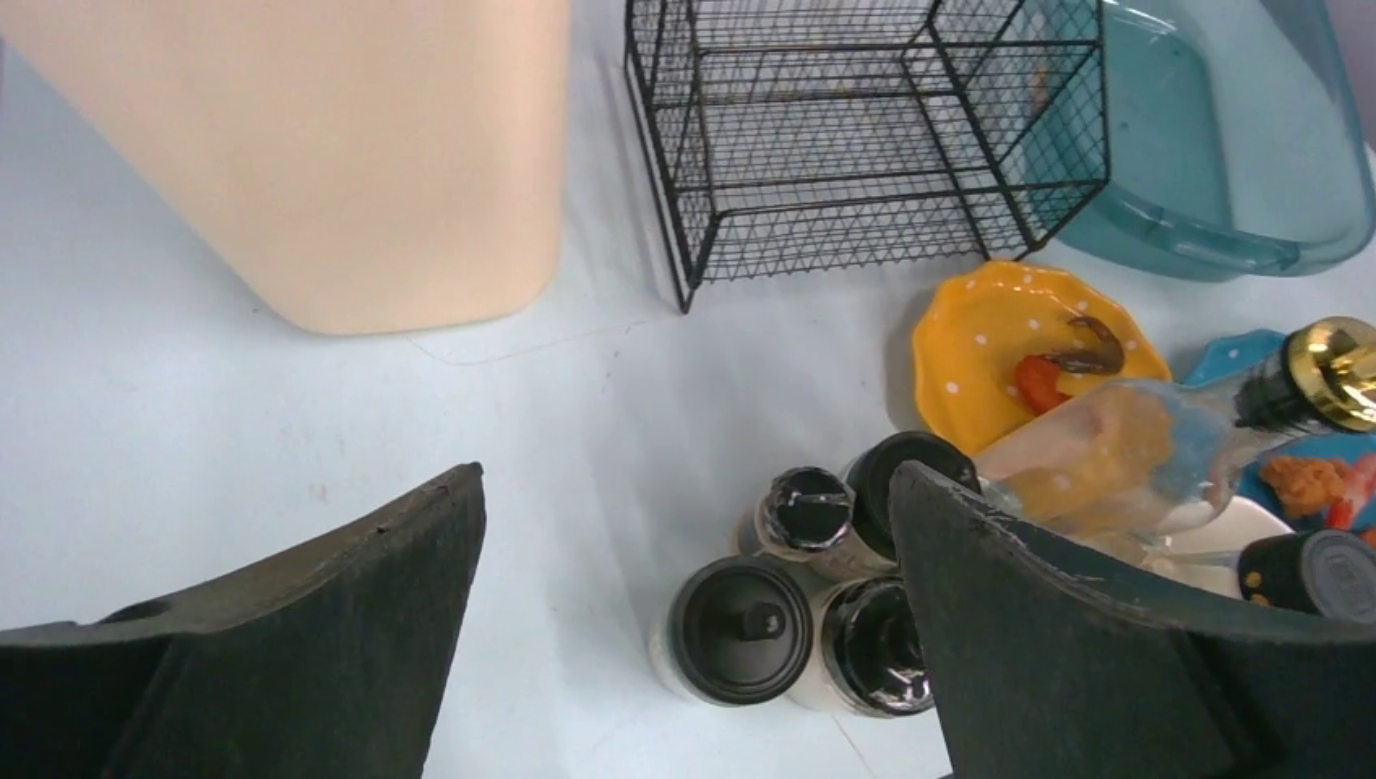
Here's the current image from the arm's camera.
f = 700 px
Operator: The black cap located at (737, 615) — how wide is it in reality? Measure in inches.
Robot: 2.4
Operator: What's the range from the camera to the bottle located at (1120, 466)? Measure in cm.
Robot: 27.1
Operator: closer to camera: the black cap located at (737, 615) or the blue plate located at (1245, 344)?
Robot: black cap
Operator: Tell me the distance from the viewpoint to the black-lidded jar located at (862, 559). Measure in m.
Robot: 0.341
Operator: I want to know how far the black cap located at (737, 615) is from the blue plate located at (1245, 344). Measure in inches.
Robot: 18.4
